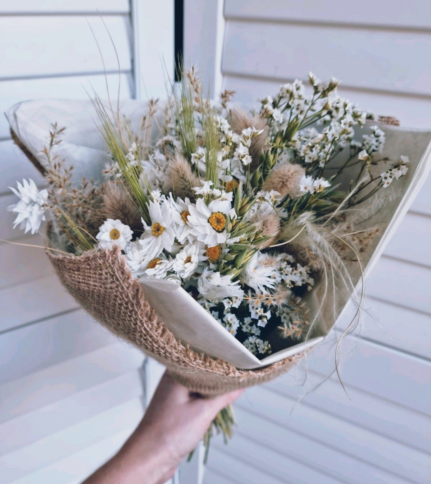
What length does the white daisy flower at x=158, y=230 have?
[A] 0.9 in
[B] 0.2 in
[C] 0.4 in
[D] 1.9 in
Answer:
[D]
Give me the depth of the burlap wrapping.
[A] 20.7 in
[B] 43.5 in
Answer:
[A]
Depth of the white daisy flower at x=158, y=230 from the viewer?
[A] 20.4 in
[B] 32.5 in
Answer:
[A]
